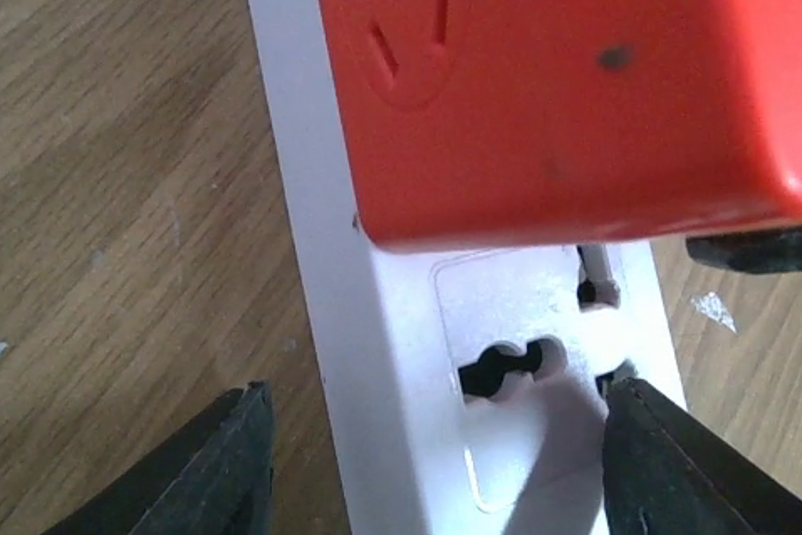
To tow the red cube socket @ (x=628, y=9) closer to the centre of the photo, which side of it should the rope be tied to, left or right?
Left.

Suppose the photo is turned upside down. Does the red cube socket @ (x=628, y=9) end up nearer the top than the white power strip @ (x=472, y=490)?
No.

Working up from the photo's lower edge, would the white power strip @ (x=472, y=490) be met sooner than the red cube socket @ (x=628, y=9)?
Yes.

